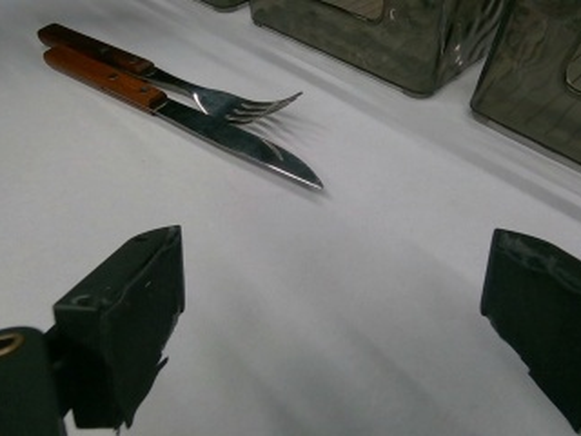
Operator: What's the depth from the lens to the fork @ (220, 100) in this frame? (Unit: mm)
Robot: 216
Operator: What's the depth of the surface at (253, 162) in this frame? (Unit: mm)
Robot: 188
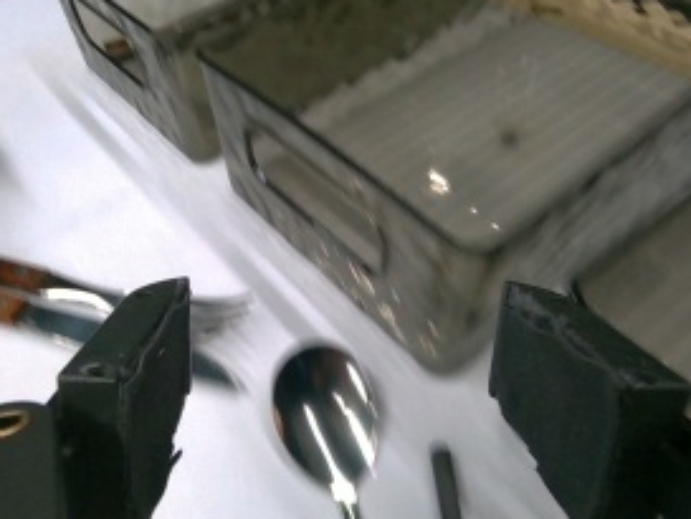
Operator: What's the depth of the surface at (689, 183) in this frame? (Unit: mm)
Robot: 267
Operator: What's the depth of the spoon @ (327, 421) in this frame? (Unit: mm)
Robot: 190
